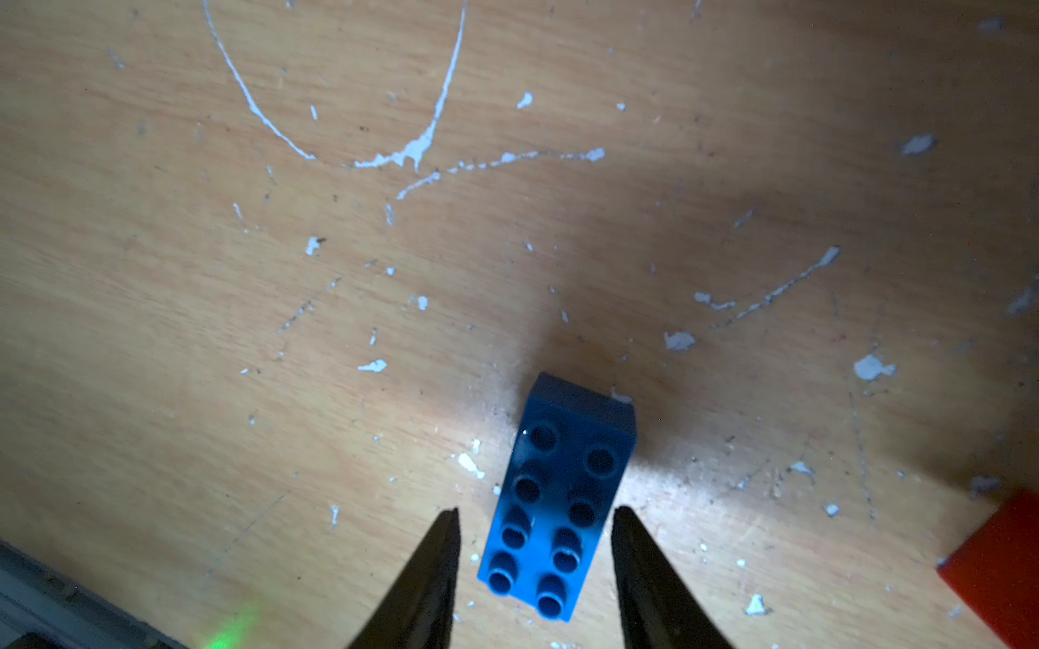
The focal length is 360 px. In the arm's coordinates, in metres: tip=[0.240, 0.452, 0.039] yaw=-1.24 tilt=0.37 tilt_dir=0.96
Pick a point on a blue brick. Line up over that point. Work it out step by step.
Blue brick: pixel (561, 449)
Spot straight below the gripper: (534, 508)
Error right in the image ~ 0.007 m
Error up in the image ~ 0.017 m
Image right, in the arm's axes = (cos(yaw), sin(yaw)) = (cos(-1.24), sin(-1.24)) = (0.325, -0.946)
Image up, in the arm's axes = (-sin(yaw), cos(yaw)) = (0.946, 0.325)
Move = error right * image right + error up * image up = 0.007 * (0.325, -0.946) + 0.017 * (0.946, 0.325) = (0.018, -0.001) m
Goal = tip + move = (0.240, 0.452) + (0.018, -0.001) = (0.258, 0.451) m
Distance to move = sqrt(0.018**2 + (-0.001)**2) = 0.018 m
Lined up already (within 0.02 m)? 0.018 < 0.02, so yes
